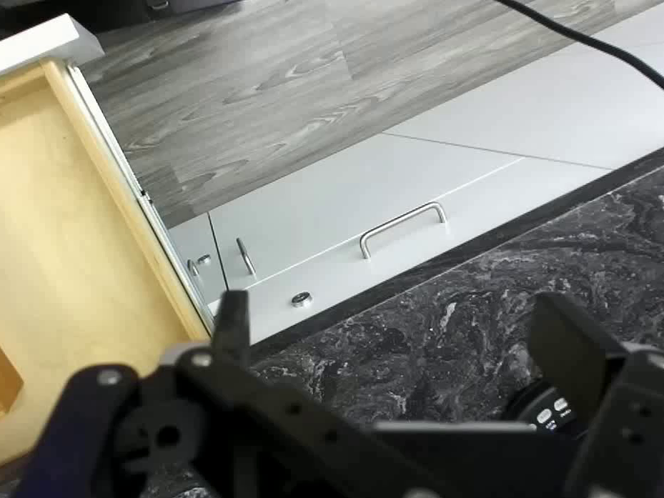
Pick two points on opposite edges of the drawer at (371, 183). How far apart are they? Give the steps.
Actual size ≈ 44.7 cm
Edges: (221, 253), (454, 145)
Apparent size = √((454 − 221)² + (253 − 145)²) = 257 px
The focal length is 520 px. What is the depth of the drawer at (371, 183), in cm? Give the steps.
Depth = focal length × actual size / apparent size = 520 × 44.7 / 257 = 90.4 cm
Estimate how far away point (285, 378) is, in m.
0.505
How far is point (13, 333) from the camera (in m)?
0.586
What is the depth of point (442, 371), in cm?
54.2
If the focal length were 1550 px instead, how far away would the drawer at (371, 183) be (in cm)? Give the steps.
Depth = focal length × actual size / apparent size = 1550 × 44.7 / 257 = 269.6 cm
